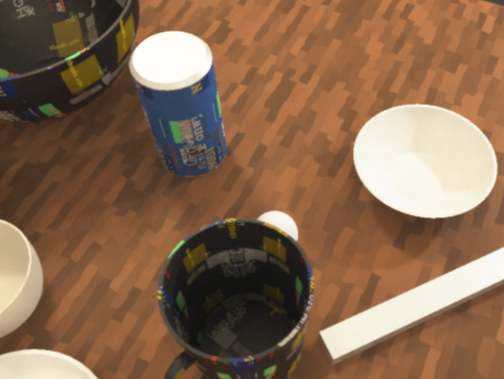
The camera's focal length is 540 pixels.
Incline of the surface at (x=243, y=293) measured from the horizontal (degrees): 87°
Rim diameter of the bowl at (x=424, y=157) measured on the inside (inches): 4.9 inches
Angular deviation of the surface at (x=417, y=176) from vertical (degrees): 90°
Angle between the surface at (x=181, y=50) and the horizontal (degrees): 0°
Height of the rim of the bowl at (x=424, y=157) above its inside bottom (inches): 1.1 inches
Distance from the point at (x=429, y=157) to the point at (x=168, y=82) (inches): 10.1 inches
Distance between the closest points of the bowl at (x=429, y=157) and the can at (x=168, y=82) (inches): 4.8 inches
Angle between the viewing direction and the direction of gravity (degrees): 35°
